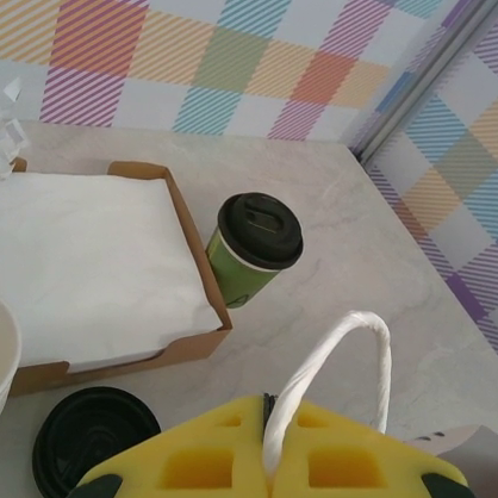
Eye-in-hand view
Q1. How wide is the cup @ (256, 240), for grasping purposes?
A) 15.1 centimetres B) 24.2 centimetres C) 9.5 centimetres
A1. C

Q2. The cup @ (256, 240) and the black lid @ (98, 423): which one is nearer to the camera?
A) the black lid B) the cup
A2. A

